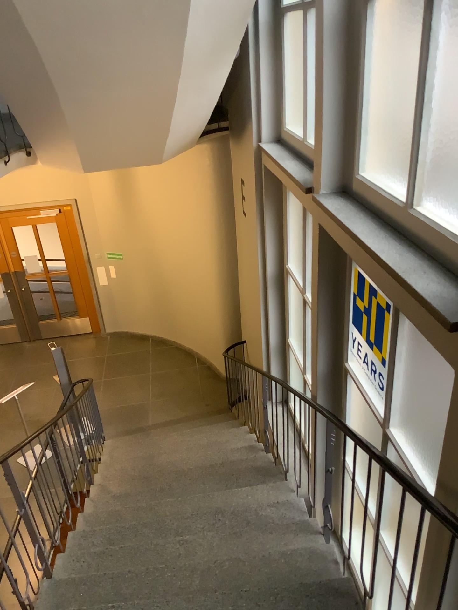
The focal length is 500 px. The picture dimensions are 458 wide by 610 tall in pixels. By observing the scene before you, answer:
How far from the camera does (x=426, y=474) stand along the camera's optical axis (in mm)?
2303

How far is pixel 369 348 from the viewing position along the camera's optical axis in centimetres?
278

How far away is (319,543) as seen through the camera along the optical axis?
285 centimetres

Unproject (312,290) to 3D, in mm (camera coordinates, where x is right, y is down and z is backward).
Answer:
(630, -57, -3758)

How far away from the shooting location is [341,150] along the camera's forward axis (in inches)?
111

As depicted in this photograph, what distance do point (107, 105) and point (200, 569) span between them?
2905mm

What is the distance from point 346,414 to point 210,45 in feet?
8.07

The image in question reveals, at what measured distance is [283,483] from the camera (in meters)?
3.93

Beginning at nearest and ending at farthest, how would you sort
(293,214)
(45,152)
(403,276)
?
(403,276)
(293,214)
(45,152)

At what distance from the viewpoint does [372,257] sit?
2.11 meters

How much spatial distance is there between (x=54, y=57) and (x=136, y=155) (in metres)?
1.96

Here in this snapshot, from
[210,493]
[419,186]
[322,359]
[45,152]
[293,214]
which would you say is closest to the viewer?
[419,186]

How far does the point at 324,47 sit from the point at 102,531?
323 centimetres

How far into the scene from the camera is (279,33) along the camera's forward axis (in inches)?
156

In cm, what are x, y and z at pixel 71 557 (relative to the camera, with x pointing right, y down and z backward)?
(-94, 156, -303)

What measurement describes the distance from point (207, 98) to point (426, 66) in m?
2.14

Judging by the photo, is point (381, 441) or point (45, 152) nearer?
point (381, 441)

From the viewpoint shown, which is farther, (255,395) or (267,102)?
(255,395)

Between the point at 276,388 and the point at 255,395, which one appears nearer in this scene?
the point at 276,388

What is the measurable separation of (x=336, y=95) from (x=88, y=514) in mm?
3245

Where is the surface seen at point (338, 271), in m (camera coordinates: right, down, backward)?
(0.69, -0.17, -3.16)

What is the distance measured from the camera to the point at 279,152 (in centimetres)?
421

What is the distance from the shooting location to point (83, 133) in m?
3.82
